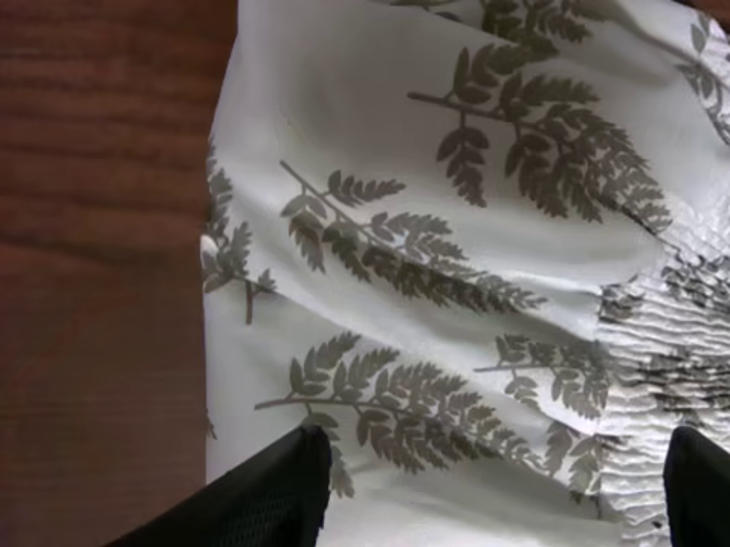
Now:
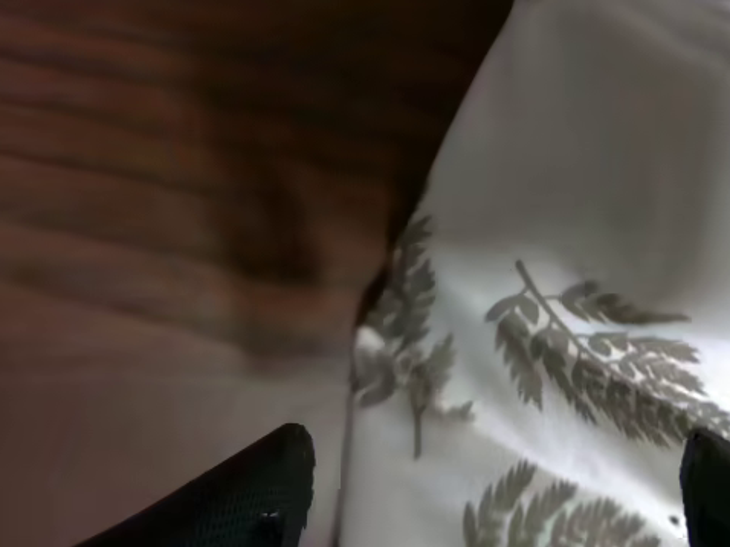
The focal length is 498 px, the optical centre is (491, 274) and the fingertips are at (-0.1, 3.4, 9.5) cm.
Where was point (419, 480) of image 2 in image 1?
[251, 339]
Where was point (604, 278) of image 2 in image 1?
[346, 167]
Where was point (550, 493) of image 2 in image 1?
[372, 356]
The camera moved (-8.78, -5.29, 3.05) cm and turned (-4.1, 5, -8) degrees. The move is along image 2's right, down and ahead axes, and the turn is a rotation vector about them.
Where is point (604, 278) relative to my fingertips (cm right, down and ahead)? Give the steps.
Match in image 1: (346, 167)
Lens distortion: small
Corrected for the turn = (346, 167) rotated by (4.1, -5, 8) degrees = (314, 102)
Shift in x = 314 - 604 = -290 px
Pixels from centre = 314 - 491 = -177 px
Depth = (focal length * move right - pixels from centre * move ahead) / shift = (498 * (-8.78) - (-177) * 3.05) / (-290) = (-4372.44 - (-539.85)) / (-290) = -3832.59 / (-290) = 13.2 cm
Right of the camera = (x - centre x) * depth / focal length = (604 - 491) * 13.2 / 498 = 3.0 cm
Down from the camera = (y - centre y) * depth / focal length = (278 - 274) * 13.2 / 498 = 0.1 cm
From the fingertips = (right, down, depth) - fingertips = (3.0, 0.1, 13.2) - (-0.1, 3.4, 9.5) = (3.1, -3.3, 3.7) cm
Would the fingertips close on that exact spot? no
